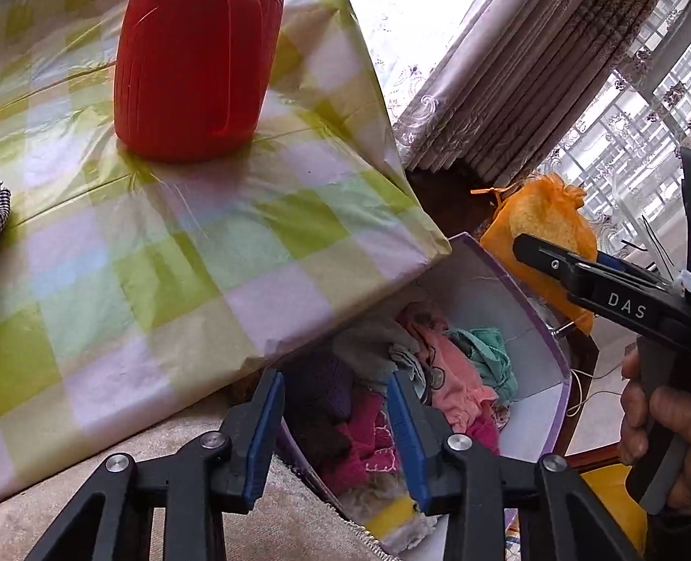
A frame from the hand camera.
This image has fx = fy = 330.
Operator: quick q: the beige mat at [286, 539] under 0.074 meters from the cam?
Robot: nope
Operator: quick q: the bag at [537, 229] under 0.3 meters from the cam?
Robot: yep
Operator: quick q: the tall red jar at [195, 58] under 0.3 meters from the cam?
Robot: yep
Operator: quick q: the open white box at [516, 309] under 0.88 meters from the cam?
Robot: yep
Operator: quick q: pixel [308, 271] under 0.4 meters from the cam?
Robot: yep
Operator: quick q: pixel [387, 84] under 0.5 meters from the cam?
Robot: nope
